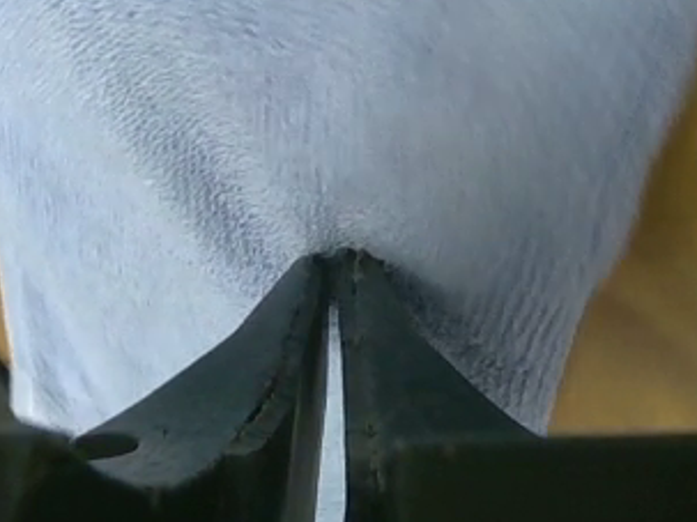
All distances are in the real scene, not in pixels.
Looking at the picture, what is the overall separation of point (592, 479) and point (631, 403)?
10.9cm

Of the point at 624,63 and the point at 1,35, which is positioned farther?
the point at 1,35

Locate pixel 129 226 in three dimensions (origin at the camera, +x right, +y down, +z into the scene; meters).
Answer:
(-0.042, -0.007, 0.175)

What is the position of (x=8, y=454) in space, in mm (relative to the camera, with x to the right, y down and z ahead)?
(-13, 7, 35)

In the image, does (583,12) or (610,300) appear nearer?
(583,12)

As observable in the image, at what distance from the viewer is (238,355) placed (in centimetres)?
10.2

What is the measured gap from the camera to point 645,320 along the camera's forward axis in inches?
4.92

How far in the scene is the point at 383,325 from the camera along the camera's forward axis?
110mm

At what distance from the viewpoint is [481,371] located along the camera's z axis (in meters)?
0.149

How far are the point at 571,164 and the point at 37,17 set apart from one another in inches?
3.55

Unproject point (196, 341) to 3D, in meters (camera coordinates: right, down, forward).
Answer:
(-0.031, 0.016, 0.187)

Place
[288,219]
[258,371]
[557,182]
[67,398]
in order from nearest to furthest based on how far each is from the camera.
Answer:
1. [258,371]
2. [557,182]
3. [288,219]
4. [67,398]

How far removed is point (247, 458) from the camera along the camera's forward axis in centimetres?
7.0

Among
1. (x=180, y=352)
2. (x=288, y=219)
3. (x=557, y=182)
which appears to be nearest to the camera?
(x=557, y=182)

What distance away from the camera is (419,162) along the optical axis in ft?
0.425

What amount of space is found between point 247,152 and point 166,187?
0.076 ft

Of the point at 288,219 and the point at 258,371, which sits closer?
the point at 258,371

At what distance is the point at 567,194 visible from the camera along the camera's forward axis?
12.2cm

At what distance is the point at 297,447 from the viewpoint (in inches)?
3.04

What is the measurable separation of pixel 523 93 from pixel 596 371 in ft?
0.152

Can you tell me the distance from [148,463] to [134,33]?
0.284 feet

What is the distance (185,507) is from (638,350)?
96mm

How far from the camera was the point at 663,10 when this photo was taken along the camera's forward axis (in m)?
0.098
